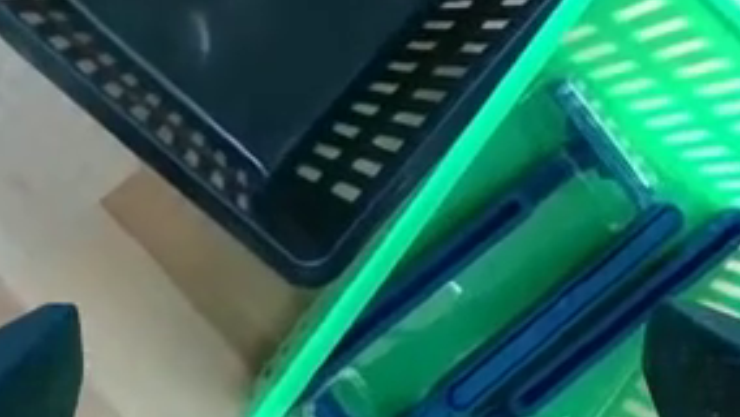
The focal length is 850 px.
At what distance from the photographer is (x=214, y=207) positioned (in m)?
0.16

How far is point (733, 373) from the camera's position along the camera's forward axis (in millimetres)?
92

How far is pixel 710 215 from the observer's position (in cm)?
24.1

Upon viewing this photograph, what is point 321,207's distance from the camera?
0.18 metres

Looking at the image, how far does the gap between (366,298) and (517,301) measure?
0.08 meters

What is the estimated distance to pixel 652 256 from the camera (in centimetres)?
23.7

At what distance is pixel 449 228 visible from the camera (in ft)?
0.74

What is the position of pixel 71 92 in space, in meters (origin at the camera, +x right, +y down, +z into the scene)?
(-0.053, -0.021, 0.148)

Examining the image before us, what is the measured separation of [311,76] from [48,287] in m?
0.08

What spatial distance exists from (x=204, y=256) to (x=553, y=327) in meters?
0.09

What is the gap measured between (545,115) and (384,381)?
0.268 feet

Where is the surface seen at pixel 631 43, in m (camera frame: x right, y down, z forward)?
(0.062, -0.040, 0.207)

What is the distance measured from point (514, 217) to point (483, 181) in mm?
13

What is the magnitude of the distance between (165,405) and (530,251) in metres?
0.10

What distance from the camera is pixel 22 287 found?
201 millimetres

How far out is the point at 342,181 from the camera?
0.609 feet

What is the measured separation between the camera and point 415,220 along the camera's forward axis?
0.17m

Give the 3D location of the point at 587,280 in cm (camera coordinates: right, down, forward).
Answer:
(5.7, 1.9, 22.8)
